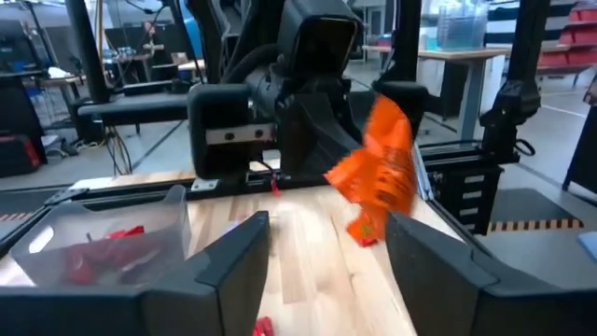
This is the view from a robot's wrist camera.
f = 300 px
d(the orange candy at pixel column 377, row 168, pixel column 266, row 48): 0.17 m
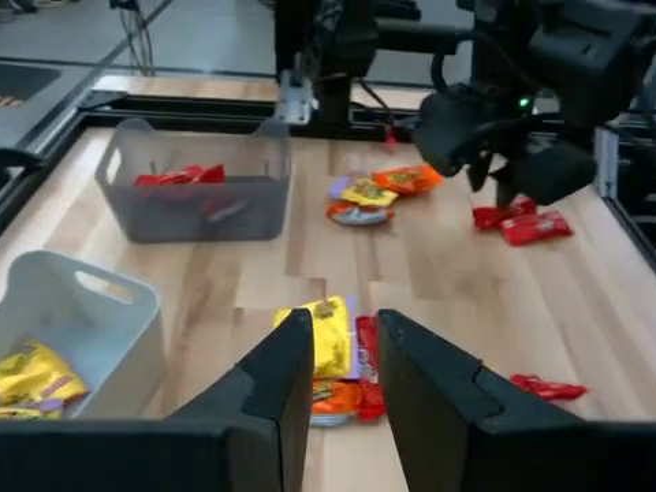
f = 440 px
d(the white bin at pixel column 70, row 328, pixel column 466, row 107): 0.41 m
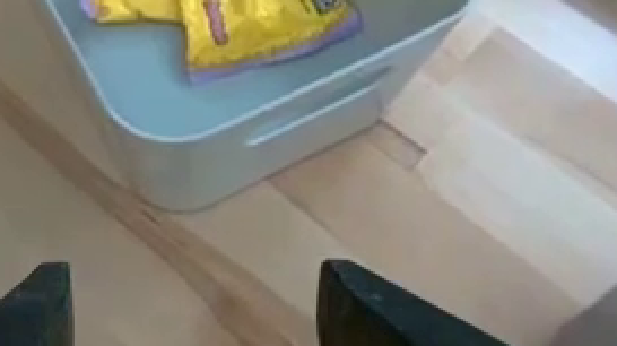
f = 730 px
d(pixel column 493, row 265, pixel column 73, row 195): 0.17 m
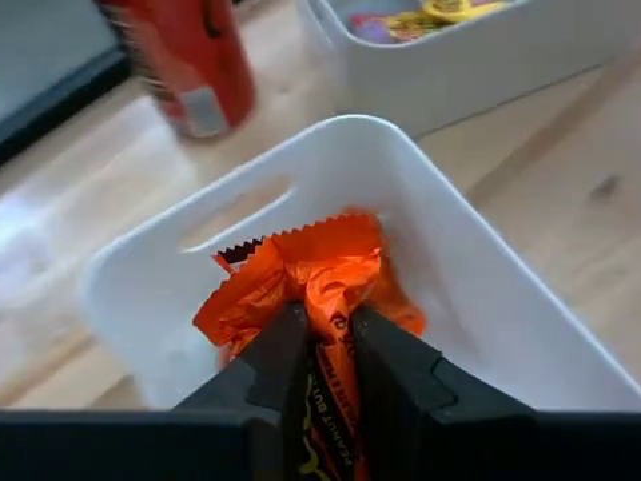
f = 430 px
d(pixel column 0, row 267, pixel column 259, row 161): 0.20 m
